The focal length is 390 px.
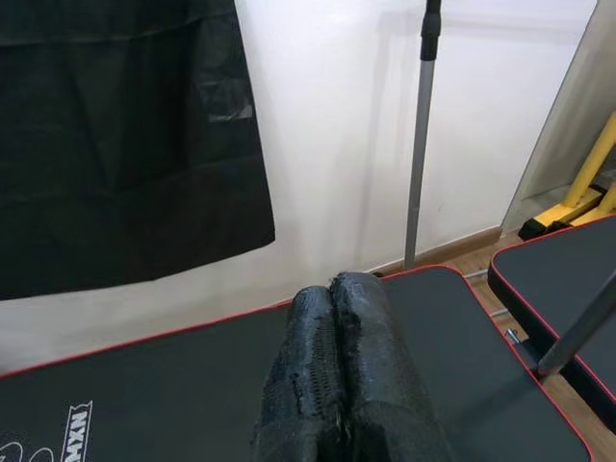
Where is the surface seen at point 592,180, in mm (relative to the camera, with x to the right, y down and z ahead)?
(831, -147, 1153)

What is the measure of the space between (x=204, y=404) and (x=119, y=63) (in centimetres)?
40.9

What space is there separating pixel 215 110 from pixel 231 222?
0.648ft

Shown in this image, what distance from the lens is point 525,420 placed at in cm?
38.0

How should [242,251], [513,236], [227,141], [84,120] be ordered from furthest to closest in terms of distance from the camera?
[513,236], [242,251], [227,141], [84,120]

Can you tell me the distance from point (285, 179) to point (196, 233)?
192 mm

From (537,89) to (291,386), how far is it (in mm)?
977

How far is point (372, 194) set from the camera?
0.847 m

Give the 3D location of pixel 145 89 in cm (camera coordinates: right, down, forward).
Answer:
(-21.5, -17.9, 49.4)

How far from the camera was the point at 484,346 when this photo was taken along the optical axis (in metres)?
0.442

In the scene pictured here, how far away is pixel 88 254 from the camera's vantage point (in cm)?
60.9

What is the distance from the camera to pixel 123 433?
0.393 metres

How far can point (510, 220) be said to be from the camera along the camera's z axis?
1.104 m

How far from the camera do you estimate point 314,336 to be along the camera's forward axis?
0.074 m

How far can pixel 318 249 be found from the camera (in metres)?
0.889

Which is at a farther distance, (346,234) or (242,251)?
(346,234)

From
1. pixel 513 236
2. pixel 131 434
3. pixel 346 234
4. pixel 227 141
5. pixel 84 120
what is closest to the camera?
pixel 131 434

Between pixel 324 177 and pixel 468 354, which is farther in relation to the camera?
pixel 324 177

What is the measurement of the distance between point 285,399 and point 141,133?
538 millimetres

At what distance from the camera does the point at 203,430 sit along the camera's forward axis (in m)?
0.393

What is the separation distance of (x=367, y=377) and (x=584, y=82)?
3.964ft

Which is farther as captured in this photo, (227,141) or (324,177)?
(324,177)

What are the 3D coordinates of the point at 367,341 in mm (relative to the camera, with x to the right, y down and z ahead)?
(10, 20, 71)
